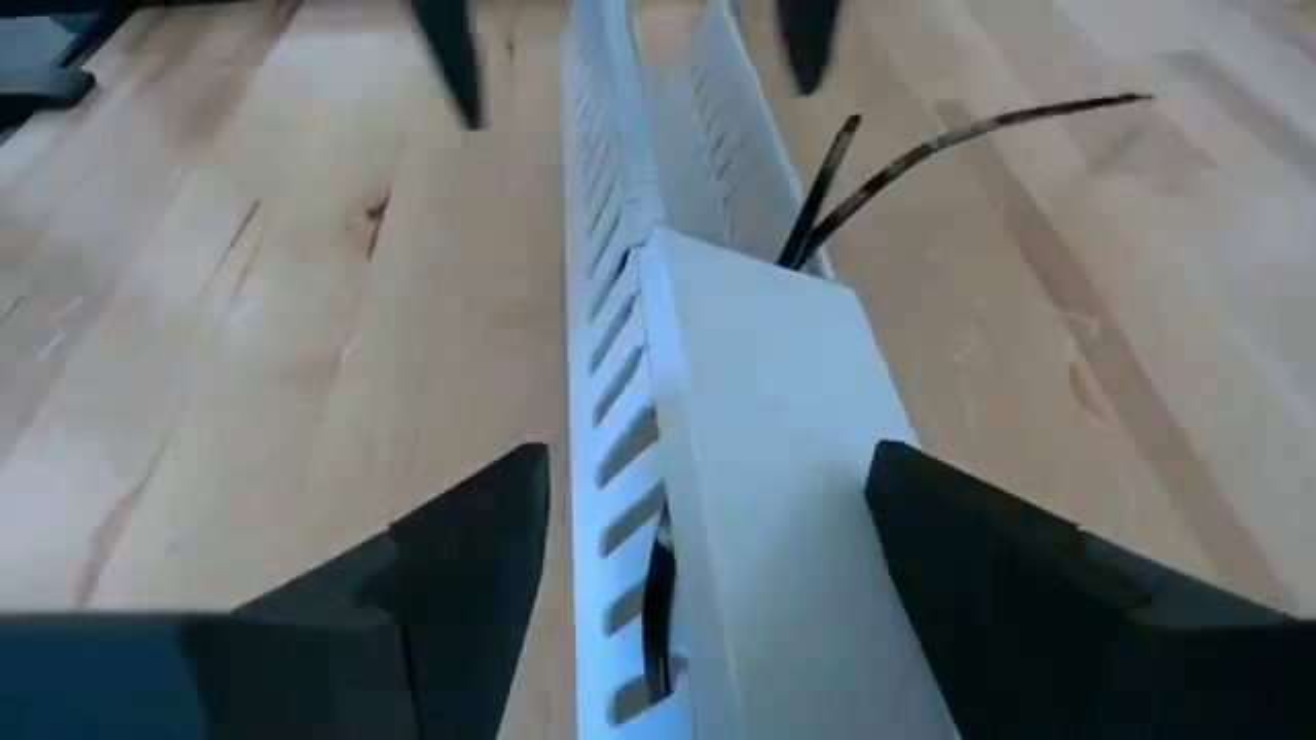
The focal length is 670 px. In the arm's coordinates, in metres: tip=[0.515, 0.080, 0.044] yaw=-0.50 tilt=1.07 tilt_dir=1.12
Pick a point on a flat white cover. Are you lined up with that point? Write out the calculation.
Flat white cover: at (772, 463)
Going straight down, the gripper lands at: (716, 486)
Offset right in the image ≈ 0.009 m
Offset up in the image ≈ -0.001 m
Image right, in the arm's axes = (cos(yaw), sin(yaw)) = (cos(-0.50), sin(-0.50)) = (0.878, -0.479)
Image up, in the arm's axes = (-sin(yaw), cos(yaw)) = (0.479, 0.878)
Move = offset right * image right + offset up * image up = 0.009 * (0.878, -0.479) + (-0.001) * (0.479, 0.878) = (0.007, -0.005) m
New position = tip + move = (0.515, 0.080) + (0.007, -0.005) = (0.522, 0.075) m
Length of the move = sqrt(0.007^2 + (-0.005)^2) = 0.009 m
Lined up (within 0.02 m)? 0.009 < 0.02, so yes
